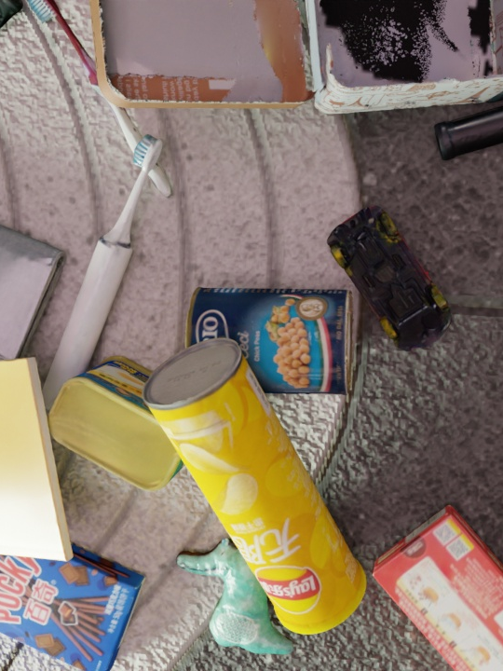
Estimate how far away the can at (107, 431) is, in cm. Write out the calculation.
Edges: (56, 397), (182, 467)
True size across the view ~ 10.4 cm
Size in the image = sqrt((182 - 56)**2 + (467 - 397)**2) = 144 px
Focal length ~ 850 px
Distance from the camera = focal length * true size / size in the image = 850 * 10.4 / 144 = 61.4 cm
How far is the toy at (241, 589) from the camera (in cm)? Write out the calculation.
Edges: (221, 539), (283, 655)
True size across the view ~ 10.0 cm
Size in the image = sqrt((283 - 221)**2 + (655 - 539)**2) = 132 px
Distance from the camera = focal length * true size / size in the image = 850 * 10.0 / 132 = 64.4 cm
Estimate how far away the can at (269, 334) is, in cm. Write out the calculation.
Edges: (186, 339), (350, 342)
True size across the view ~ 11.5 cm
Size in the image = sqrt((350 - 186)**2 + (342 - 339)**2) = 164 px
Distance from the camera = focal length * true size / size in the image = 850 * 11.5 / 164 = 59.6 cm
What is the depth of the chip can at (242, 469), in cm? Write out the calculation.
Edges: (182, 350), (335, 627)
True size across the view ~ 21.4 cm
Size in the image = sqrt((335 - 182)**2 + (627 - 350)**2) = 316 px
Distance from the camera = focal length * true size / size in the image = 850 * 21.4 / 316 = 57.6 cm
